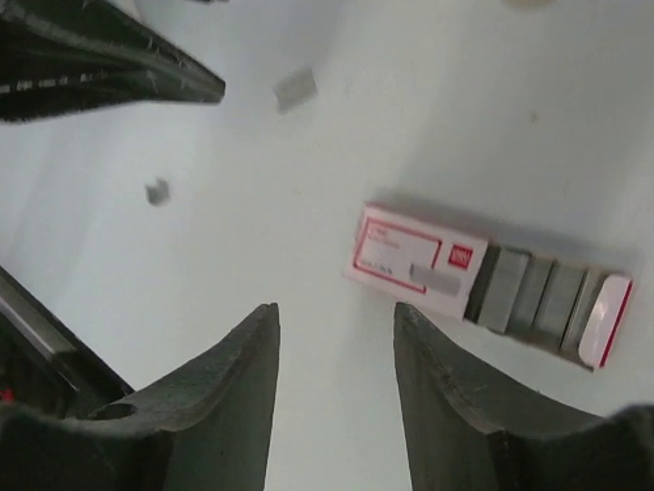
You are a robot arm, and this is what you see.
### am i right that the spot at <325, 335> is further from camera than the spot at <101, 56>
Yes.

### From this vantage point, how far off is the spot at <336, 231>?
0.277 m.

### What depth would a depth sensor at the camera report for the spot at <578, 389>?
0.205 m.

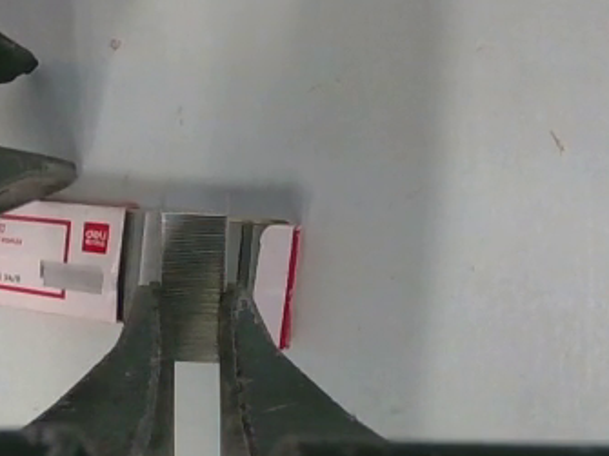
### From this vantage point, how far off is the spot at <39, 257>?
0.239 m.

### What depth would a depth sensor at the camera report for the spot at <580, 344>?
0.199 m.

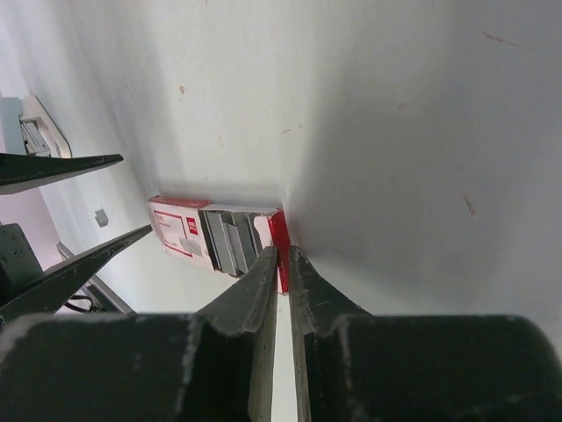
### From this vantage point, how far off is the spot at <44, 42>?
0.310 m.

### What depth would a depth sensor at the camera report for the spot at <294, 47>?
0.113 m.

